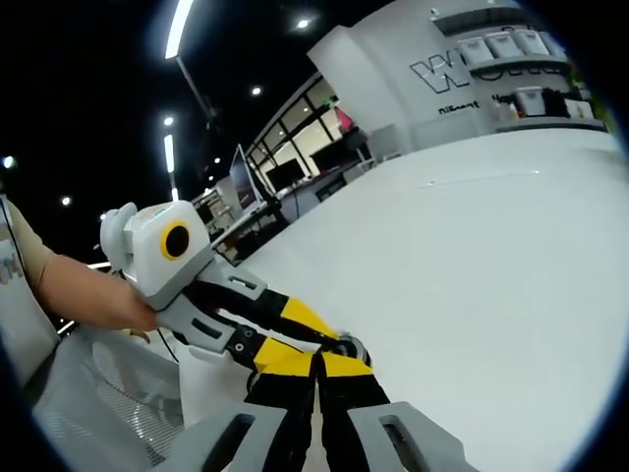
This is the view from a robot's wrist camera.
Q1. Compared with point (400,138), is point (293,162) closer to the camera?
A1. no

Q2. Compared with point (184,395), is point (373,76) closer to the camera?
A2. no

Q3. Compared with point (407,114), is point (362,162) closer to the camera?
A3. no

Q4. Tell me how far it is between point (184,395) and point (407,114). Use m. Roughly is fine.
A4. 2.4 meters

